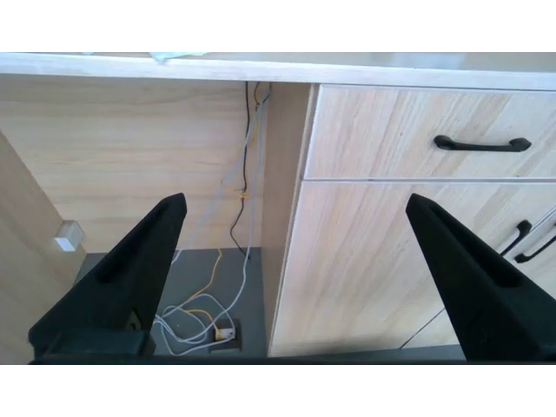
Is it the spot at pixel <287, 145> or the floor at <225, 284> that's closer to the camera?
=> It looks like the spot at pixel <287, 145> is nearer.
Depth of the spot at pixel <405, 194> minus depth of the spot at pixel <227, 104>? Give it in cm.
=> About -30.7 cm.
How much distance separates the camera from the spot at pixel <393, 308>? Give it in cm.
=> About 71.6 cm.
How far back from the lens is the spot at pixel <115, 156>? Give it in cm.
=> It's about 85.4 cm away.
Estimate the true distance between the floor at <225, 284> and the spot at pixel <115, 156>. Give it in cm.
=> They're about 57.2 cm apart.
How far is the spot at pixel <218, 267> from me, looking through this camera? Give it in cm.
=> It's about 113.3 cm away.
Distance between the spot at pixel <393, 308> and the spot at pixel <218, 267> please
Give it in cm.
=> Best guess: 66.3 cm.
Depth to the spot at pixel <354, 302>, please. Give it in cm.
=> It's 65.5 cm away.
